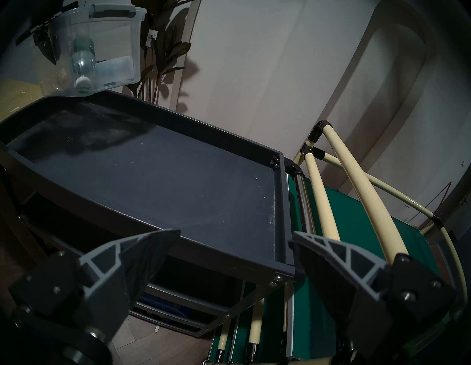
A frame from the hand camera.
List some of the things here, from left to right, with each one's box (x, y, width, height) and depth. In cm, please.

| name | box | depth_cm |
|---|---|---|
| clear plastic bottle | [71, 37, 25, 58] | 26.1 |
| green potted plant | [127, 0, 65, 104] | 130.9 |
| green and beige rack | [205, 121, 263, 244] | 17.3 |

